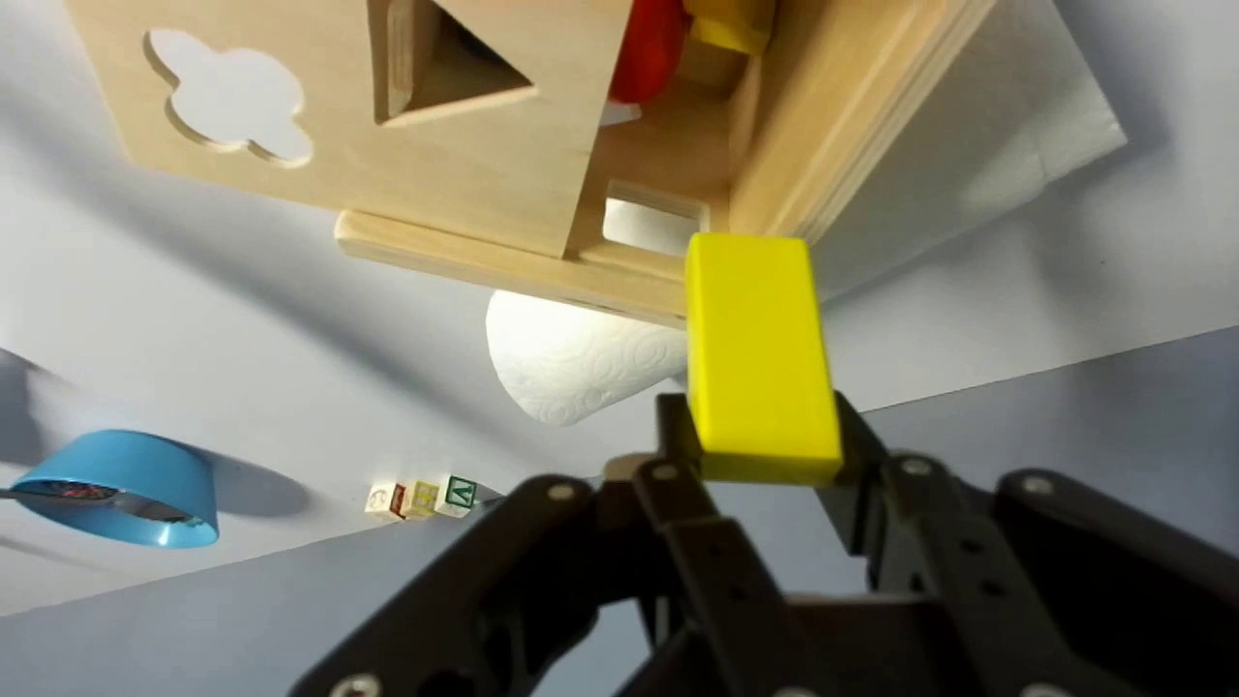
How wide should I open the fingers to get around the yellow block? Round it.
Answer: 0.03 meters.
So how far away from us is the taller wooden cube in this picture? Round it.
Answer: 0.20 meters.
